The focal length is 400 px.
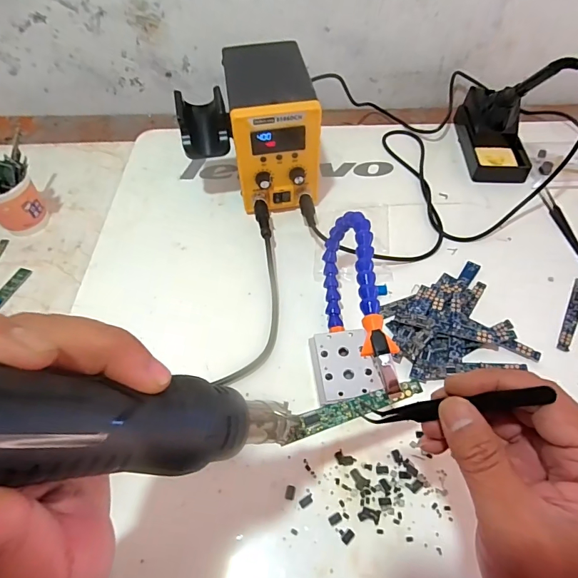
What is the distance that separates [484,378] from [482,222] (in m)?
0.339

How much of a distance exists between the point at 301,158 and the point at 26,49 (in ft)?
1.625

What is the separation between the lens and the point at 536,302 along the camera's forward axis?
42.9 centimetres

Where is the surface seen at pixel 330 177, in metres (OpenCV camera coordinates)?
(0.057, -0.153, 0.549)

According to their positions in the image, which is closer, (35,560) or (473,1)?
(35,560)

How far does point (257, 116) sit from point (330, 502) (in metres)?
0.364

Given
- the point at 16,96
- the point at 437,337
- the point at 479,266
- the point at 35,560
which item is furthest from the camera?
the point at 16,96

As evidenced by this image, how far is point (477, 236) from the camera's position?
479 millimetres

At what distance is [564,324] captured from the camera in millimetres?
412

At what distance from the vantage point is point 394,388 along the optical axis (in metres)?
0.272

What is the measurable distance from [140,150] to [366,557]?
0.573m

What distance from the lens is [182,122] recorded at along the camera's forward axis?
1.456 feet

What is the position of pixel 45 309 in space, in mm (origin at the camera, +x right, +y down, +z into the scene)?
(-274, 23, 452)

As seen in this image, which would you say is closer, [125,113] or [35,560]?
[35,560]

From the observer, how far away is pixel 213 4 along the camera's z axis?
574 mm

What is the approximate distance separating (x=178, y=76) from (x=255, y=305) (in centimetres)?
44.2

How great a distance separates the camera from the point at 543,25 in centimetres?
59.6

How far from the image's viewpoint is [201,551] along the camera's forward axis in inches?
12.11

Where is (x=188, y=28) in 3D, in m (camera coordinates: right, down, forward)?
(-0.150, -0.387, 0.597)

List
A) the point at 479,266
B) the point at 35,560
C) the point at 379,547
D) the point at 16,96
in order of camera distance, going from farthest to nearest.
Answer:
the point at 16,96 > the point at 479,266 > the point at 379,547 > the point at 35,560

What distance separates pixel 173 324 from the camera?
1.382 ft

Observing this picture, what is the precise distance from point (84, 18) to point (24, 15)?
85 millimetres

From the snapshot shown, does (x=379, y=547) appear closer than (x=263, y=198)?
Yes
